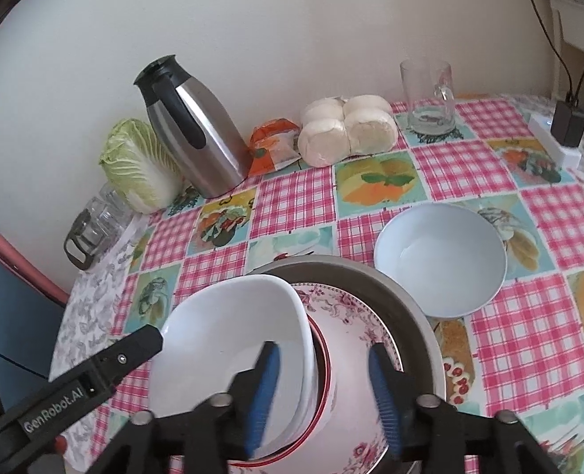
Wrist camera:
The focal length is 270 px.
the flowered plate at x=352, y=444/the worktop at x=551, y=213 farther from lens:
The worktop.
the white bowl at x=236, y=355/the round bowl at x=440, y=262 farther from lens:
The round bowl.
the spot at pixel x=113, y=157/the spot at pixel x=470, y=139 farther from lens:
The spot at pixel x=113, y=157.
